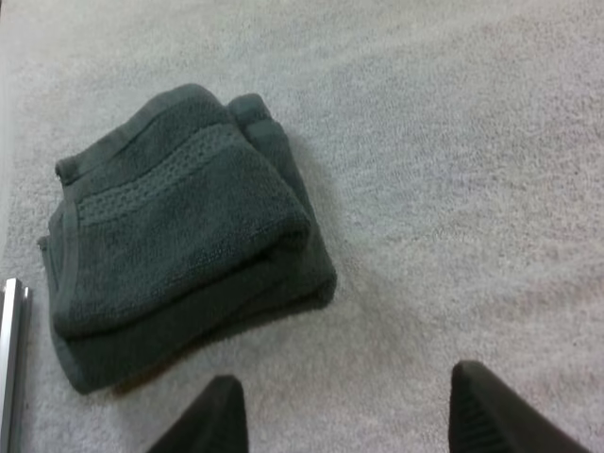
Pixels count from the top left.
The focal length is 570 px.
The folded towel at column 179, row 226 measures 6.3 in across.
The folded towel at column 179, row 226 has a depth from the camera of 12.5 in.
